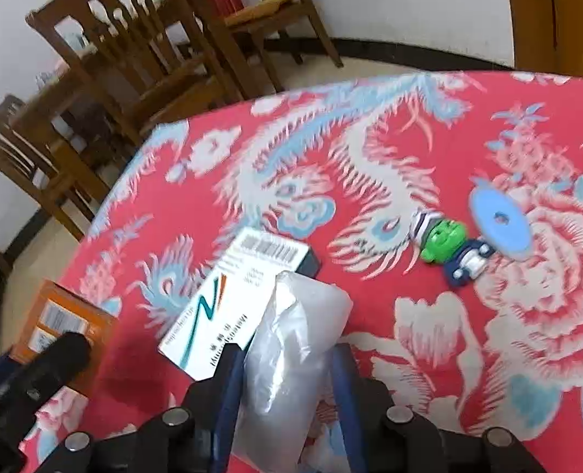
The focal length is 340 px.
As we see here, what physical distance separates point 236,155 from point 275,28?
1.332 metres

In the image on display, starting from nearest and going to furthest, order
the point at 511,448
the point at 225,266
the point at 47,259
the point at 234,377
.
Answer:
the point at 511,448 < the point at 234,377 < the point at 225,266 < the point at 47,259

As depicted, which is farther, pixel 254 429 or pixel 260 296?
pixel 260 296

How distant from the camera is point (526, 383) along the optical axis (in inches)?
4.21

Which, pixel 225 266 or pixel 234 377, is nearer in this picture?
pixel 234 377

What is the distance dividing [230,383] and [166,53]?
3.331 feet

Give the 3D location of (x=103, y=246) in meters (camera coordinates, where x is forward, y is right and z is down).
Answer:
(0.297, -0.186, 0.006)

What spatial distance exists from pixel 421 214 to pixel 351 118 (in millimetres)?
139

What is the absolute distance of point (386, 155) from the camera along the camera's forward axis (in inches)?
8.85

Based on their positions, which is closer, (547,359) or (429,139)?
(547,359)

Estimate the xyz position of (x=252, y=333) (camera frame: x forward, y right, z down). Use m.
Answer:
(0.152, -0.018, 0.045)

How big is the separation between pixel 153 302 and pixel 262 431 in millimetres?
151

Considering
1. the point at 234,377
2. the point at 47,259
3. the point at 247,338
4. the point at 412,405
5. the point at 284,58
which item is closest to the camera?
the point at 234,377

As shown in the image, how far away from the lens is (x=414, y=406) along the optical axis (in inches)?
4.81

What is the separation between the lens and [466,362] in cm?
12.5

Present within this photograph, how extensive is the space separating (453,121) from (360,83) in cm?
11.6

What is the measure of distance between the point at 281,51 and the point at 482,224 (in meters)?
2.226

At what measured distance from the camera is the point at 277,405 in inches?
3.99

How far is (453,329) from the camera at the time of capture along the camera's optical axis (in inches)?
5.38

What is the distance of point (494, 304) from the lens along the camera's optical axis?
0.135 m

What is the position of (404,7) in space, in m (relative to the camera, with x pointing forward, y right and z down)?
(1.128, 0.478, -0.991)

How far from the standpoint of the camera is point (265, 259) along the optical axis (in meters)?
0.178

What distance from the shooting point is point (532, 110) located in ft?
0.666
